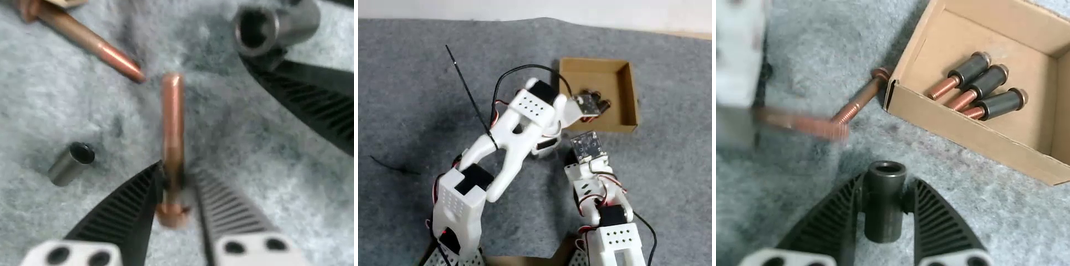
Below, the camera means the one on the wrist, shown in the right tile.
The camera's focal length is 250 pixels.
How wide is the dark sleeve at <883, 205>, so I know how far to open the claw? 19 mm
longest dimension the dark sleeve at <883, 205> 38 mm
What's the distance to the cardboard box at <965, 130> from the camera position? 184 mm
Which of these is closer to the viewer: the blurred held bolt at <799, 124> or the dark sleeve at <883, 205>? the dark sleeve
